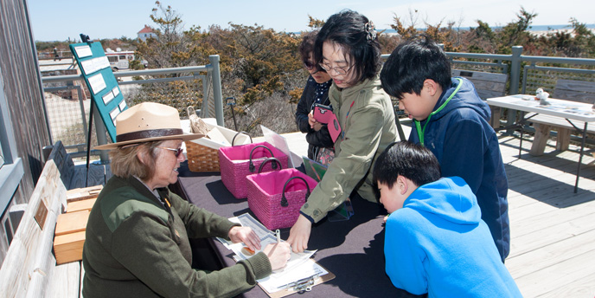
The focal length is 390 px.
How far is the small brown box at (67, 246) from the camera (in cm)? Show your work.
Edges: (69, 233), (69, 263)
Actual size: about 15.2 cm
Apparent size = 263 - 233 = 30 px
Depth = focal length * actual size / apparent size = 390 * 15.2 / 30 = 197.6 cm
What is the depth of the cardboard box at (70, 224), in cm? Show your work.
Edges: (55, 235), (89, 211)
Actual size: about 23.4 cm
Apparent size = sqrt((89 - 55)^2 + (235 - 211)^2) = 42 px
Depth = focal length * actual size / apparent size = 390 * 23.4 / 42 = 217.3 cm
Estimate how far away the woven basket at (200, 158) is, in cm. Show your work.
Edges: (186, 155), (218, 155)
Actual size: about 20.8 cm
Apparent size = 218 - 186 = 32 px
Depth = focal length * actual size / apparent size = 390 * 20.8 / 32 = 253.5 cm
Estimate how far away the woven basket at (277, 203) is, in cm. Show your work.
Edges: (246, 182), (317, 182)
Actual size: about 30.6 cm
Apparent size = 317 - 246 = 71 px
Depth = focal length * actual size / apparent size = 390 * 30.6 / 71 = 168.1 cm
